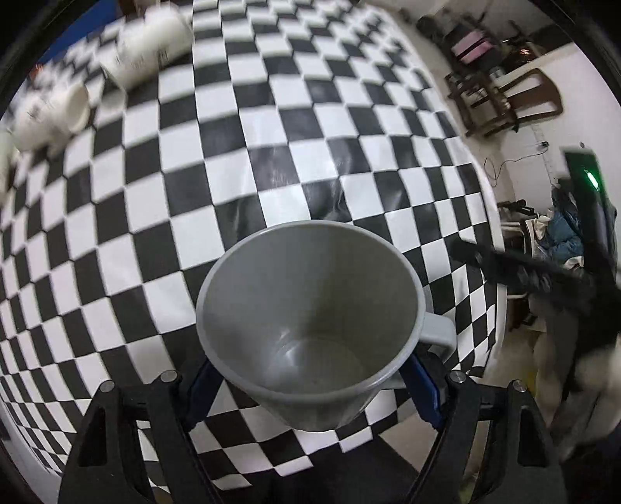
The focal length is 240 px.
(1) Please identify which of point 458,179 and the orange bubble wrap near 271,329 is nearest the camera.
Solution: The camera can't see the orange bubble wrap from here.
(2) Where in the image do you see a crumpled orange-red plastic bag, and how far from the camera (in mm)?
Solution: I can't spot any crumpled orange-red plastic bag.
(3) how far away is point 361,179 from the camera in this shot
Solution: 244 millimeters
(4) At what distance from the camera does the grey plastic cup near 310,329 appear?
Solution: 138 millimeters
